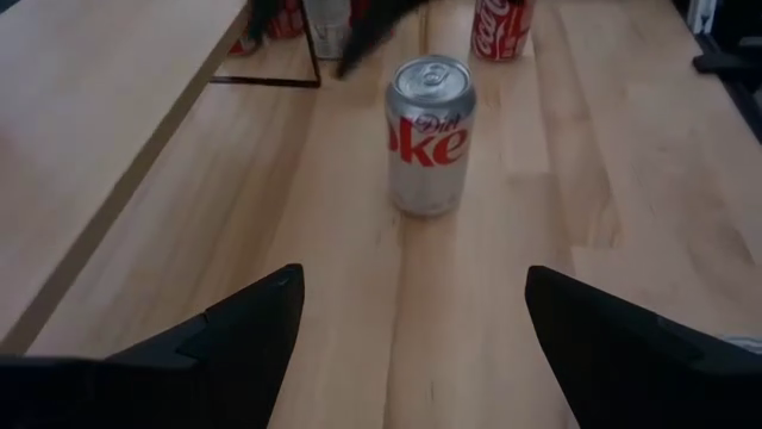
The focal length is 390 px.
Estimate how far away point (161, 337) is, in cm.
6.5
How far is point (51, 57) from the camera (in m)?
0.258
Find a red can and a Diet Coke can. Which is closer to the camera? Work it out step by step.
Red can: at (498, 43), depth ≈ 44.1 cm
Diet Coke can: at (430, 91), depth ≈ 25.2 cm
Comparison: 25.2 < 44.1
Closer to the camera: Diet Coke can
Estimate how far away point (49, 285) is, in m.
0.161
